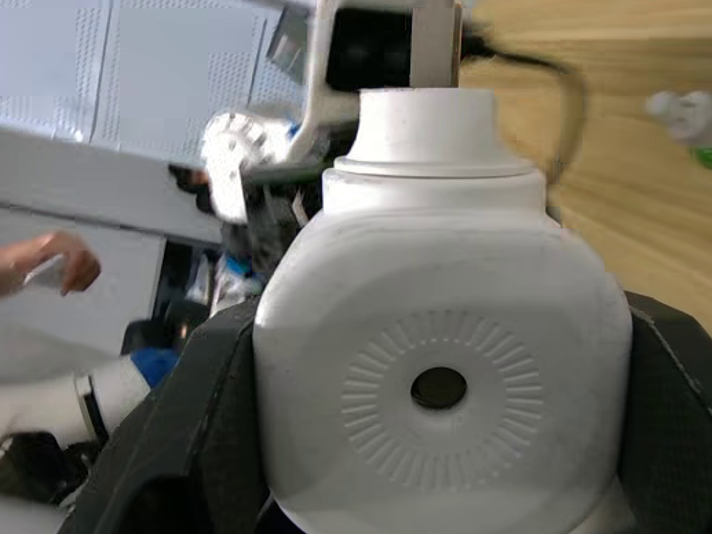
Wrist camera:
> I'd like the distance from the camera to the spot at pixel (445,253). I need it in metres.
0.074 metres
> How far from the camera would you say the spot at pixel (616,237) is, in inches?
16.0 inches
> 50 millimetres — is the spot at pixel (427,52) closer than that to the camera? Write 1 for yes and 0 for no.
0
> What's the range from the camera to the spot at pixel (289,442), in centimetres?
8.2 centimetres
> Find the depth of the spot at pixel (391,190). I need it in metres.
0.079 metres
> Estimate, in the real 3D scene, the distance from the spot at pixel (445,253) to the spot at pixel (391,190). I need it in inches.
0.5 inches
